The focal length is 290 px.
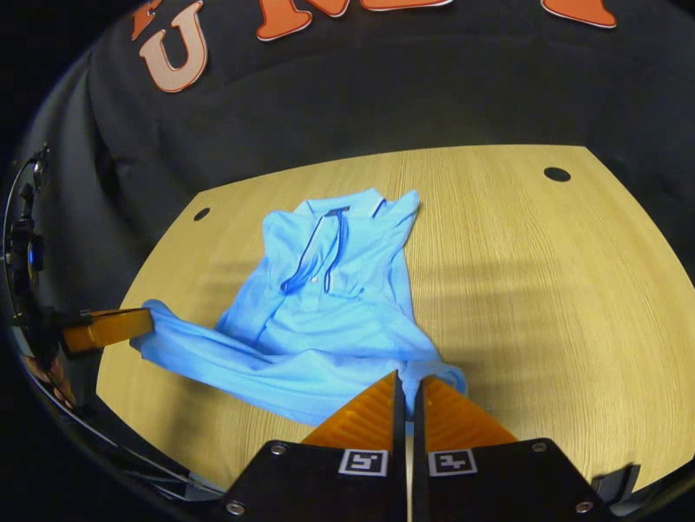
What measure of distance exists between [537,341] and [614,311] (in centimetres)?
10.5

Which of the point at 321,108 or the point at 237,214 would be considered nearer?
the point at 321,108

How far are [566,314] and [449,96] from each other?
44.9cm

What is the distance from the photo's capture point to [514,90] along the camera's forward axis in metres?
0.34

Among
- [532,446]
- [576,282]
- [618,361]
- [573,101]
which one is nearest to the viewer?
[532,446]

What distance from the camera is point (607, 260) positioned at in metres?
0.23

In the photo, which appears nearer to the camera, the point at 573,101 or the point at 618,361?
the point at 618,361

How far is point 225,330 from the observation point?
0.33m

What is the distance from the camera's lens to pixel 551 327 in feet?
0.70

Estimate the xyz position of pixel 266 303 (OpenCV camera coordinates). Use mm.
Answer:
(-105, 61, 344)

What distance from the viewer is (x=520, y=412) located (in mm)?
173

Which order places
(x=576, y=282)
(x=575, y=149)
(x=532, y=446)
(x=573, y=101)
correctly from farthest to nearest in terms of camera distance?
(x=575, y=149)
(x=573, y=101)
(x=576, y=282)
(x=532, y=446)

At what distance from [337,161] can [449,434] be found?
0.62 m

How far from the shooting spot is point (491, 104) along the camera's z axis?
1.259 feet

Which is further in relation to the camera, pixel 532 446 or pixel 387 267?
pixel 387 267

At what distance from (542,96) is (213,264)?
27.18 inches

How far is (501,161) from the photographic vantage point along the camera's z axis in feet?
1.43

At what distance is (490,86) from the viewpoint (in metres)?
0.35

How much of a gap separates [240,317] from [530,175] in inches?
20.33

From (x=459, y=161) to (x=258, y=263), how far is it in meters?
0.42

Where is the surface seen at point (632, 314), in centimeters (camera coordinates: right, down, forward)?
(29.8, 7.0, 17.3)

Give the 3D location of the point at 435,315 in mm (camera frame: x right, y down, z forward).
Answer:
(89, 65, 273)

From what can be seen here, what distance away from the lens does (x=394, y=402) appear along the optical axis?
0.11m
